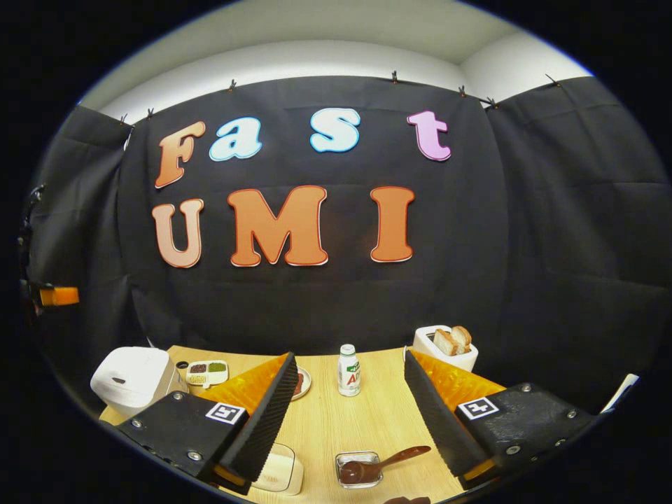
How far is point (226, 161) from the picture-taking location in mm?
734

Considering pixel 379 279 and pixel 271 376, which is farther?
pixel 379 279

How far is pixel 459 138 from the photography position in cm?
75.1

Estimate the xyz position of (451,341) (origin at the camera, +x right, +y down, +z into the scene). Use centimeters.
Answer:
(26.9, 24.0, 44.1)

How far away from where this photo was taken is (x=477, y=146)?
74.7 cm

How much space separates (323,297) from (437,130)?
89.8cm

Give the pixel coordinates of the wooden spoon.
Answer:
(372, 470)

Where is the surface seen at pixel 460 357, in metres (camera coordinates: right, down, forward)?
(0.281, 0.273, 0.404)

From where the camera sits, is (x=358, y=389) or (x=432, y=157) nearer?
(x=358, y=389)

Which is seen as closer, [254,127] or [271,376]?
[271,376]

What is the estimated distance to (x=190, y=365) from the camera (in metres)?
0.58

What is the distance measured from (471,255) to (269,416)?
929 millimetres

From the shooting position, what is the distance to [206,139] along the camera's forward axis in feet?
2.35

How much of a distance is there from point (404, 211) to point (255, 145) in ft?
2.06

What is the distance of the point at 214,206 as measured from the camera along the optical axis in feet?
2.47

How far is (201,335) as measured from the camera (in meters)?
0.84

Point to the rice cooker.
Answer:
(131,380)

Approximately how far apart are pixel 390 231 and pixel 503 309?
0.66 meters

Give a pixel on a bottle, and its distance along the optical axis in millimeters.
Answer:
(348, 369), 465 millimeters

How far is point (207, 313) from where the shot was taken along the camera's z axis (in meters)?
0.82
